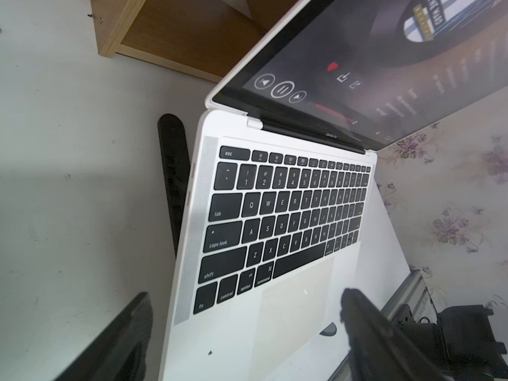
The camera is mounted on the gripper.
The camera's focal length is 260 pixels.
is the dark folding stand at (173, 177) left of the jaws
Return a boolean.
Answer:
true
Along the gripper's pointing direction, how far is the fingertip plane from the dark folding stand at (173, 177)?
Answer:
approx. 151 millimeters
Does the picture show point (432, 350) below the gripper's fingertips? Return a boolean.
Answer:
true
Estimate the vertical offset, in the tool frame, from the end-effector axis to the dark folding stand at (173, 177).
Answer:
down: 41 millimeters
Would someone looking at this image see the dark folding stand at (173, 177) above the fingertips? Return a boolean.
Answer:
true
